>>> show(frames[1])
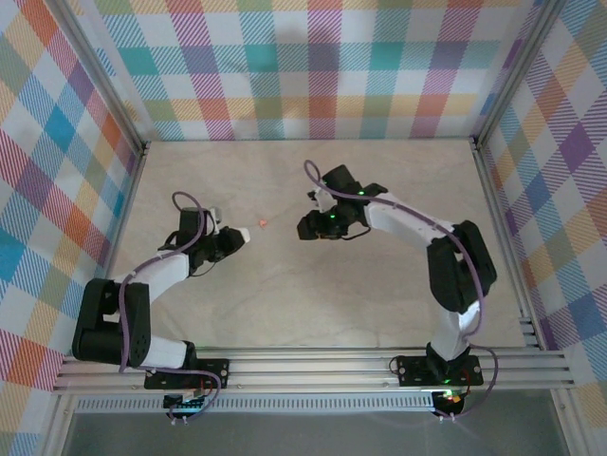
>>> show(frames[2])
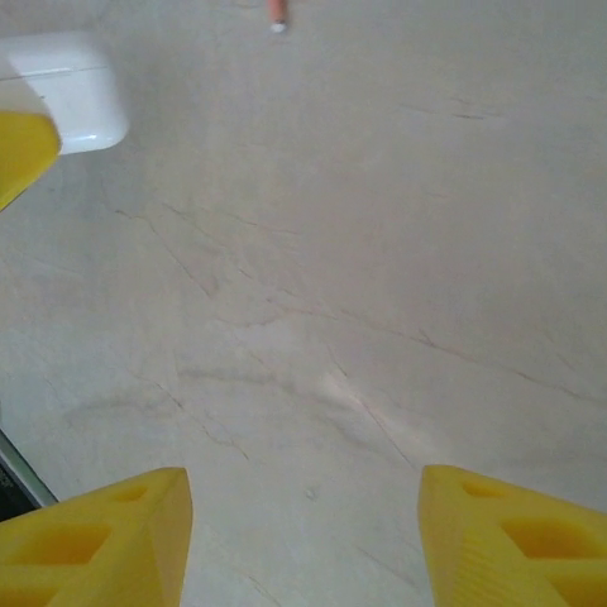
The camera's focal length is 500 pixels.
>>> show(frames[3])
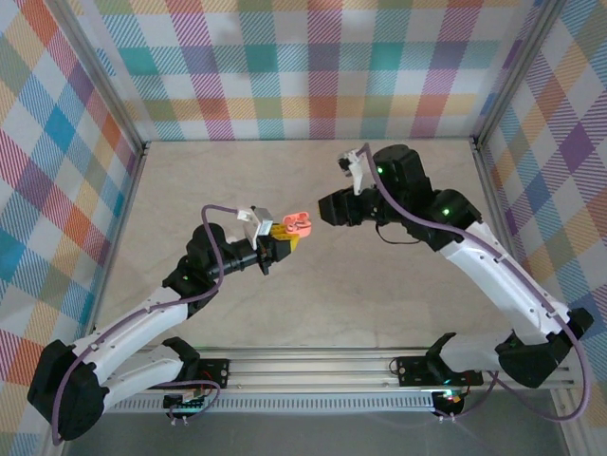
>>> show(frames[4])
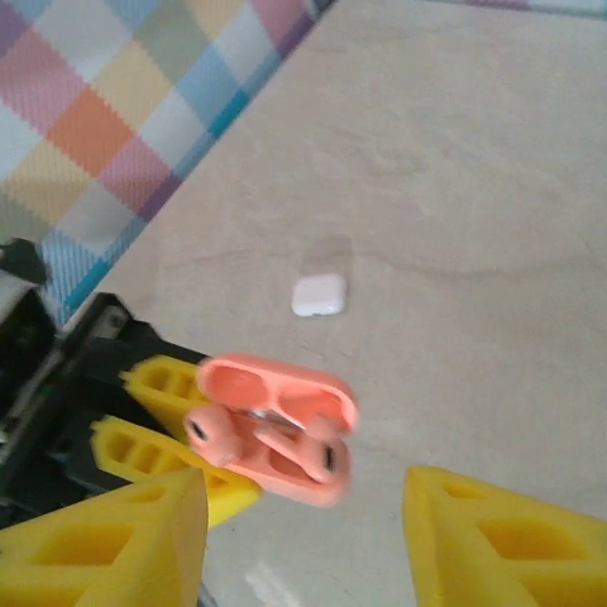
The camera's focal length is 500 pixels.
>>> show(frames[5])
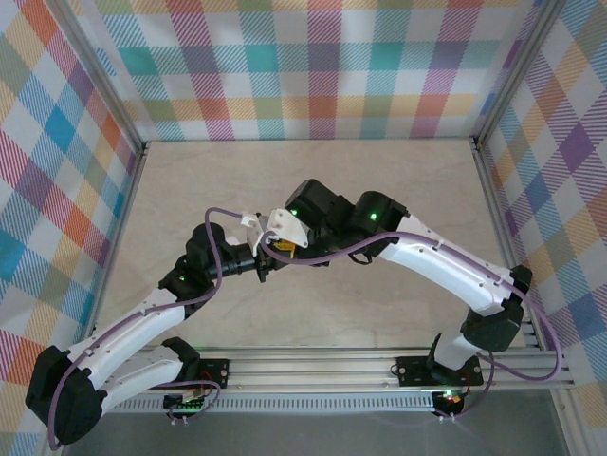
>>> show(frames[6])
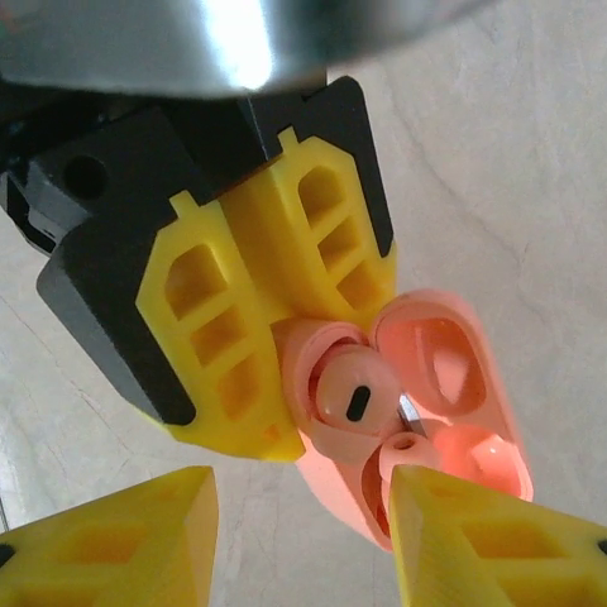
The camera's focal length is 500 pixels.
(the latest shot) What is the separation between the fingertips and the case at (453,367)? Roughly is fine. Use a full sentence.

The case at (453,367) is located 4 centimeters from the end effector's fingertips.

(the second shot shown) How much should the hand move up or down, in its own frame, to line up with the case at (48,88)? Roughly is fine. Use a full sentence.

In the wrist camera image, the vertical offset of the case at (48,88) from the gripper's pointing line is 6 centimeters up.

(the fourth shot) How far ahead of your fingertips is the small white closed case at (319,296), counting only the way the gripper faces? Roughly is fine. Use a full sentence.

Counting only the direction the gripper points, the small white closed case at (319,296) is ahead of the jaw tips by 39 centimeters.

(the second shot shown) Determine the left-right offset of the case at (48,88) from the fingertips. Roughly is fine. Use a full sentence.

With respect to the gripper tips, the lateral displacement of the case at (48,88) is 10 centimeters to the left.

